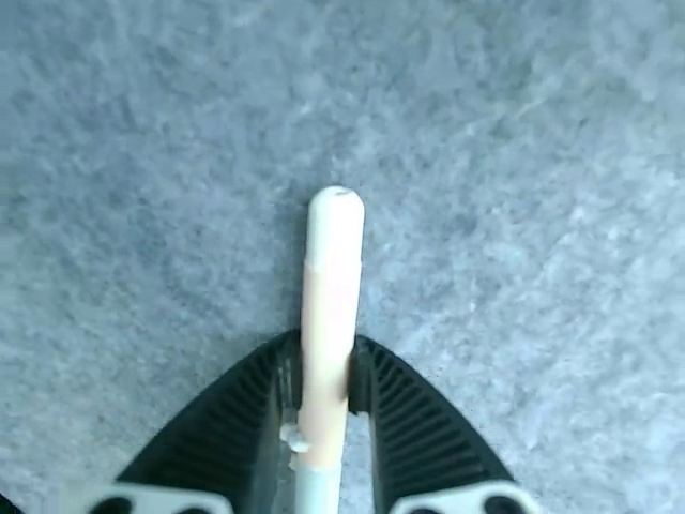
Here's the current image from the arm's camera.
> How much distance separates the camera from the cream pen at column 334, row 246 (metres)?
approx. 0.103 metres
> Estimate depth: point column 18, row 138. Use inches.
approx. 3.9 inches
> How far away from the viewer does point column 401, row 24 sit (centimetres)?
approx. 8.6 centimetres
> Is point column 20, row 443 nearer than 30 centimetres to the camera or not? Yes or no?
yes
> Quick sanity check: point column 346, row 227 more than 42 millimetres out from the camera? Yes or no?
yes
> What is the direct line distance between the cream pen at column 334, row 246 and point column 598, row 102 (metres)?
approx. 0.058 metres
